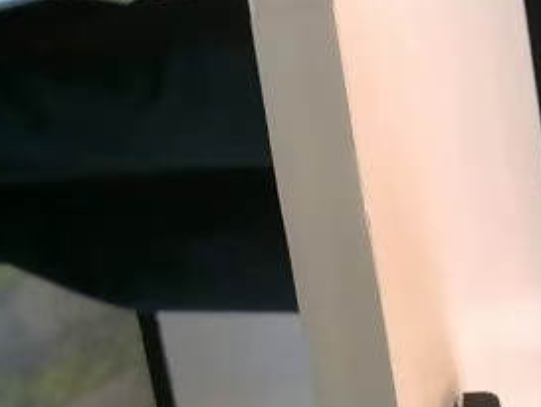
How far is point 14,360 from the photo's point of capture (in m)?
1.26

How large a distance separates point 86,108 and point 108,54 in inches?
1.86

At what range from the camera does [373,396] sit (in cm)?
13.5

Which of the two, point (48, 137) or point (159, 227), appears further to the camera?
point (159, 227)

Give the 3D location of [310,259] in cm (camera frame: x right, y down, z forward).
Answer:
(0.7, 1.0, 13.6)

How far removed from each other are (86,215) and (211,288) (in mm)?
170

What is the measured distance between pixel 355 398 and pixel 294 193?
37 millimetres

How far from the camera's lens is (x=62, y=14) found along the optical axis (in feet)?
2.22

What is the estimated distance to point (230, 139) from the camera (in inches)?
25.27

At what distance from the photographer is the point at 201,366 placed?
1558mm

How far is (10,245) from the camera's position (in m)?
0.94

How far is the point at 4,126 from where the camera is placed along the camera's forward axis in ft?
2.23

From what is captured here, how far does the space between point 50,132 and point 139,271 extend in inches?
8.06

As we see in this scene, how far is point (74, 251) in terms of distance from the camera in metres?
0.87

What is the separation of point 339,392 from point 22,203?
2.758 ft

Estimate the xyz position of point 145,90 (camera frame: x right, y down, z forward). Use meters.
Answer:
(-0.097, -0.089, 0.631)

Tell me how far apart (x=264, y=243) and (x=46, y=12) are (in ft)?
0.91

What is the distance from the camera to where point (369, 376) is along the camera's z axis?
0.14 meters

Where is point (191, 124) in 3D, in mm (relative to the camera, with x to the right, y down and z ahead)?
(-62, -63, 638)
